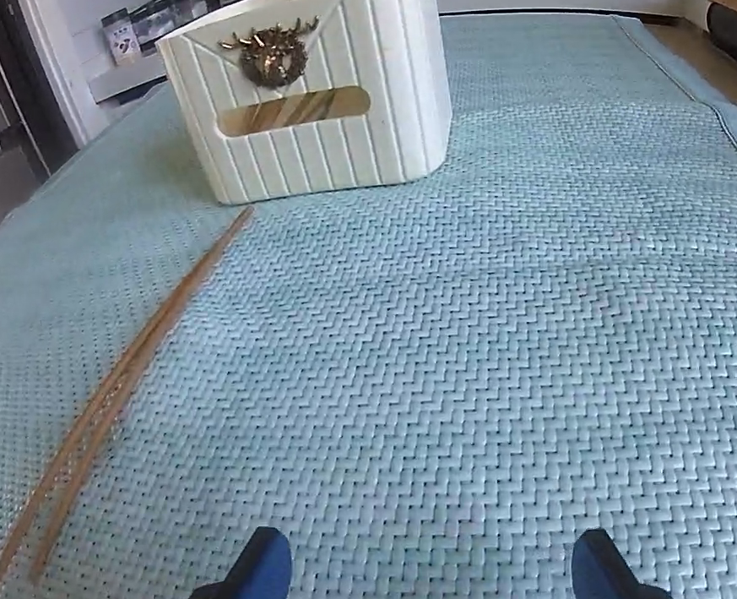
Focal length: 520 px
Operator: Say which is nearer to the lens: point x=735, y=376 or point x=376, y=230.
Robot: Point x=735, y=376
Operator: What's the z-distance of point x=453, y=471 from the camera?
Robot: 6.3 inches
Operator: depth of point x=718, y=237
Robot: 8.7 inches
Operator: Give the depth of point x=472, y=88 relative to the camera.
Robot: 17.0 inches
Operator: Depth of point x=186, y=454 from the viewer?
Robot: 7.5 inches
Operator: Distance from point x=186, y=454 to point x=453, y=471?
Robot: 4.1 inches
Operator: Quick check: how far is point x=735, y=376 from point x=718, y=237?
Robot: 3.8 inches
Operator: What's the range from the camera to point x=517, y=497?
Robot: 5.8 inches
